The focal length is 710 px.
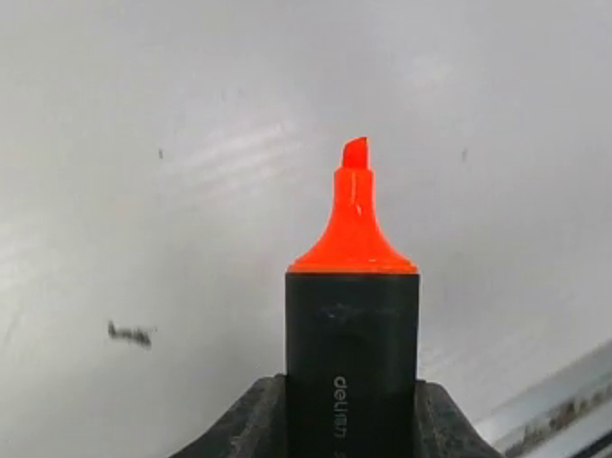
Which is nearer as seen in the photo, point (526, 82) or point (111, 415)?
point (111, 415)

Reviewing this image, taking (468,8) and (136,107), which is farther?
(468,8)

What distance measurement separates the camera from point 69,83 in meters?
0.20

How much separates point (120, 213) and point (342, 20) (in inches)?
3.46

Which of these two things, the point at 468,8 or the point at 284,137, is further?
the point at 468,8

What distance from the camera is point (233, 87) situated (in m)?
0.21

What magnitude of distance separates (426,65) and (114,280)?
11.5 cm

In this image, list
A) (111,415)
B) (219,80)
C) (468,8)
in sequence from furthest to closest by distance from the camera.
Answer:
(468,8), (219,80), (111,415)

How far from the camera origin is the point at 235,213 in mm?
206

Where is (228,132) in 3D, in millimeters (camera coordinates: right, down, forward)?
(-21, -27, 209)

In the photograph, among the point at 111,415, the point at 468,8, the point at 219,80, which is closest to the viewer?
the point at 111,415

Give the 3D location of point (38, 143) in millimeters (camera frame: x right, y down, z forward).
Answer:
(-69, -22, 197)

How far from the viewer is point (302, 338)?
0.13 meters

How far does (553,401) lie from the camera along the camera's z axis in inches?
8.71

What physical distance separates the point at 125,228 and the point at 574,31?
0.530 ft

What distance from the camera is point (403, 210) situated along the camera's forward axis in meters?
0.22

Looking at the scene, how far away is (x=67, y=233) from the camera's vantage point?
195 mm

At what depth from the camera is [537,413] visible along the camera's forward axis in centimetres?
21.9

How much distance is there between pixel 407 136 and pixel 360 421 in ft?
0.37

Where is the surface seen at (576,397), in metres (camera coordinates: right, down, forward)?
(0.090, 0.056, 0.224)

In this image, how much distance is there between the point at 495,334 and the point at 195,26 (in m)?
0.13

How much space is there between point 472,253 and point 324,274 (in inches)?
4.03

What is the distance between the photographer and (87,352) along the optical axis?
0.19 meters
